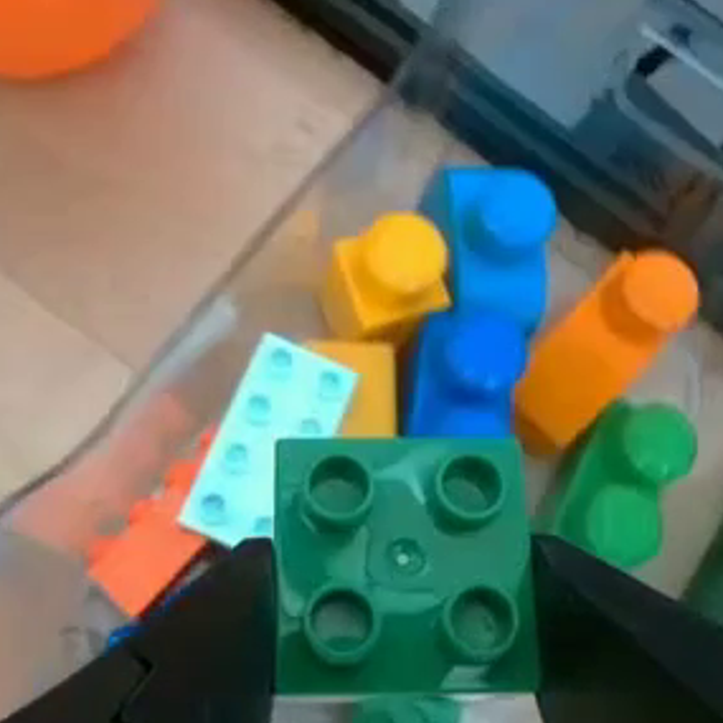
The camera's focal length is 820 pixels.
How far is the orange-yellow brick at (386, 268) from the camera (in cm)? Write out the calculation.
Real span ≈ 3.9 cm
Edge pixels: (386, 214), (386, 338)
Span in the image = 338 - 214 = 124 px
Distance from the camera = focal length · real span / span in the image = 820 · 3.9 / 124 = 25.8 cm
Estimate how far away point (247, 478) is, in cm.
23.6
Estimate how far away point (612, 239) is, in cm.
31.5
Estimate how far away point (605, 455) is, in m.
0.27
